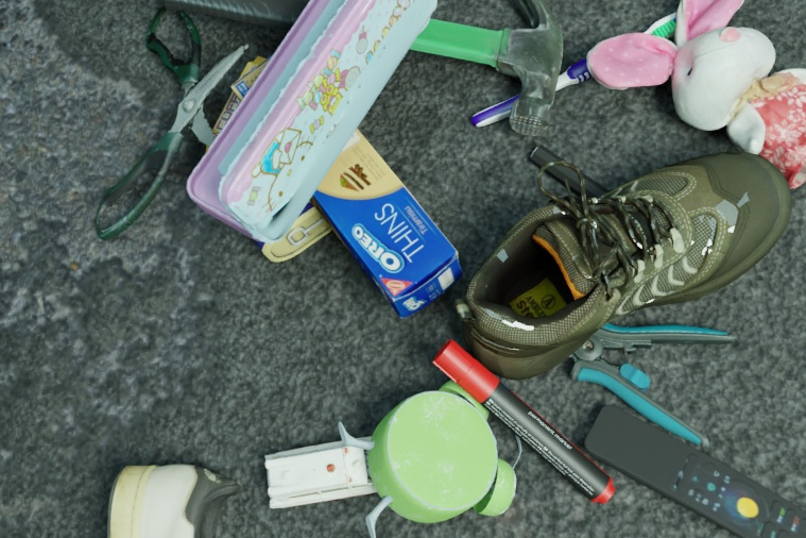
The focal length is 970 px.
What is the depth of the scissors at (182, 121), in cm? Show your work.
Opposite edges: (187, 13), (105, 239)
Actual size parallel to the image plane ≈ 20.1 cm
Size in pixels = √((187 - 105)² + (239 - 13)²) = 240 px
Depth = focal length × actual size / size in pixels = 970 × 20.1 / 240 = 81.2 cm
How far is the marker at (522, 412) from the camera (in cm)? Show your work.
Opposite edges: (440, 349), (612, 497)
Actual size parallel to the image plane ≈ 15.3 cm
Size in pixels = √((612 - 440)² + (497 - 349)²) = 227 px
Depth = focal length × actual size / size in pixels = 970 × 15.3 / 227 = 65.4 cm
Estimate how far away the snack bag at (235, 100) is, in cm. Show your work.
Opposite edges: (262, 56), (212, 131)
Actual size parallel to the image plane ≈ 7.5 cm
Size in pixels = √((262 - 212)² + (131 - 56)²) = 90 px
Depth = focal length × actual size / size in pixels = 970 × 7.5 / 90 = 80.8 cm
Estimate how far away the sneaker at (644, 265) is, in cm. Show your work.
Opposite edges: (461, 325), (780, 172)
Actual size parallel to the image plane ≈ 22.8 cm
Size in pixels = √((780 - 461)² + (325 - 172)²) = 354 px
Depth = focal length × actual size / size in pixels = 970 × 22.8 / 354 = 62.5 cm
